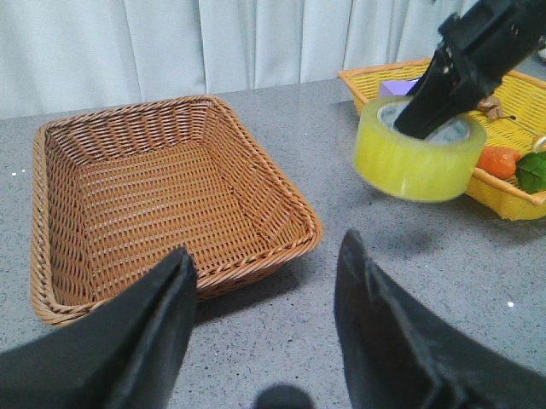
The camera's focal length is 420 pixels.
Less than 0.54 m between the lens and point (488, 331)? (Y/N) Y.
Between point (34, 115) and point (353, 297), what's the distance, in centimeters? Just about 73.5 cm.
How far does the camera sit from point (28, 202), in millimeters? Around 510 mm.
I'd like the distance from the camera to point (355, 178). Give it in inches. Roughly 22.1 in.
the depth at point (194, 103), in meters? About 0.596 m.
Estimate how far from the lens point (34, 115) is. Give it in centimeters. Estimated at 69.5 cm.
